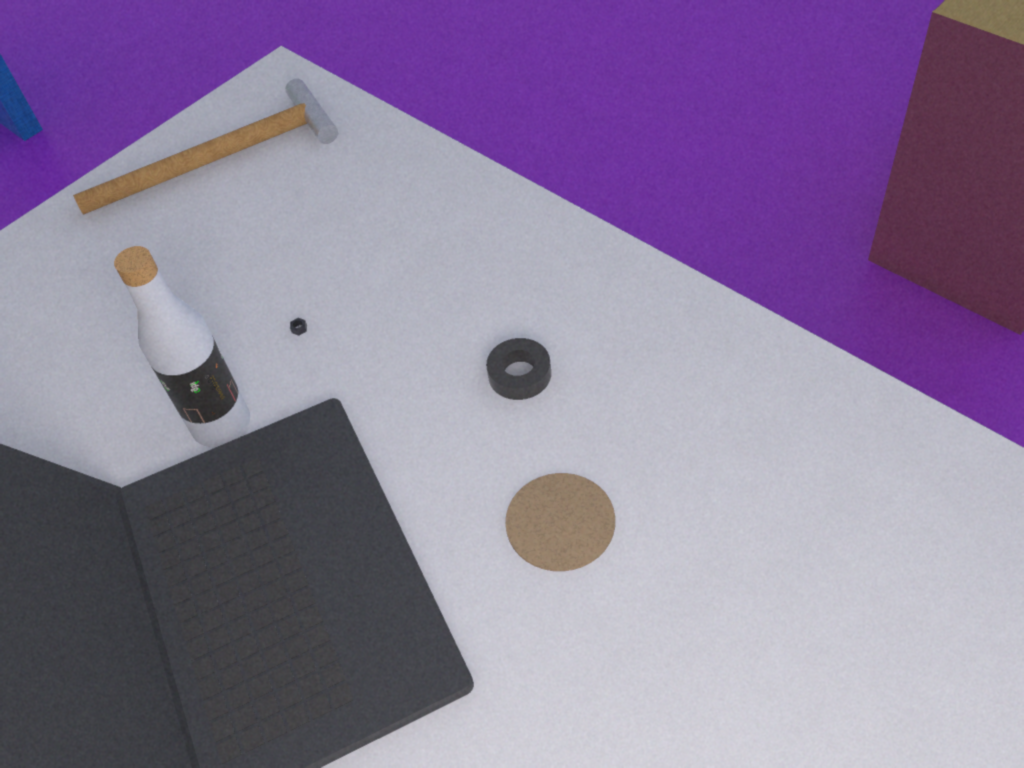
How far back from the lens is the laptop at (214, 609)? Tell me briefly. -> About 897 millimetres.
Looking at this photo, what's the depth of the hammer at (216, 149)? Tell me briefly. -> Estimated at 1260 millimetres.
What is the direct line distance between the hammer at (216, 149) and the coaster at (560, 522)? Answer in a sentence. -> They're about 659 millimetres apart.
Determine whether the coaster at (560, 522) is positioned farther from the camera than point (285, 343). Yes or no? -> No
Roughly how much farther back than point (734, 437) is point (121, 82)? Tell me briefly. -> Looks like 1857 millimetres.
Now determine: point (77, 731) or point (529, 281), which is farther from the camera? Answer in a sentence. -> The more distant is point (529, 281).
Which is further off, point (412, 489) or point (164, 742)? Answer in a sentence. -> It would be point (412, 489).
